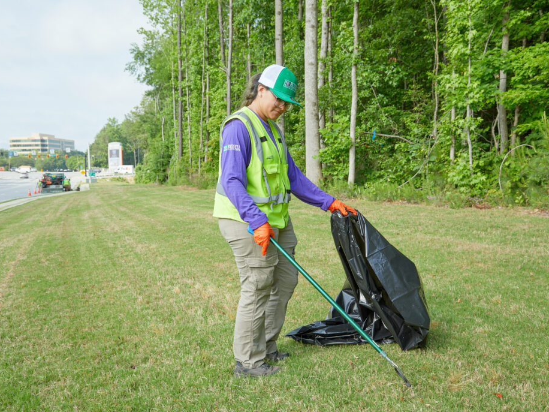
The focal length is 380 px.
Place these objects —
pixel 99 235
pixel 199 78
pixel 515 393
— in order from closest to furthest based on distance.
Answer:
pixel 515 393
pixel 99 235
pixel 199 78

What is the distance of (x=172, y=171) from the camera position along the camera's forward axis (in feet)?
102

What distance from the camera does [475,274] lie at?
470cm

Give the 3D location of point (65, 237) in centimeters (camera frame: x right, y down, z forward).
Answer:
(-492, 75, 890)

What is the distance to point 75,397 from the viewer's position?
2472mm

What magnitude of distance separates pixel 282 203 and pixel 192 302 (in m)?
2.16

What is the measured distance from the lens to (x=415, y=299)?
279cm

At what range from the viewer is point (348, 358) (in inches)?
111

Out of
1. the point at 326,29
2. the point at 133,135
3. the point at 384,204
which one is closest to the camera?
the point at 384,204

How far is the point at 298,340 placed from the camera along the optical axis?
126 inches

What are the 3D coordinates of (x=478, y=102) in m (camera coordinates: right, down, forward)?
(4.99, -2.53, 9.61)

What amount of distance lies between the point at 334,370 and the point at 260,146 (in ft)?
5.30

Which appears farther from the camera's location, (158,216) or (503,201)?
(158,216)

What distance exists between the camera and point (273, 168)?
2.51m

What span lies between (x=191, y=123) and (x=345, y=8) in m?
16.5

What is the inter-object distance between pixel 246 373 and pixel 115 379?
93cm

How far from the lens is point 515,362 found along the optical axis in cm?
270

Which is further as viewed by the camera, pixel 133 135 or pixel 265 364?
pixel 133 135

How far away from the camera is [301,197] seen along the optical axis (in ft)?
10.1

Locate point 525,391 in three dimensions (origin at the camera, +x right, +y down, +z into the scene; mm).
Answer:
(1500, 1113, 2358)

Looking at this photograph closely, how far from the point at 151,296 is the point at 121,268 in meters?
1.64

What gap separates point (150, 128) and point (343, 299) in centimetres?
5164

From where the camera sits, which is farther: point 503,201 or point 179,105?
point 179,105
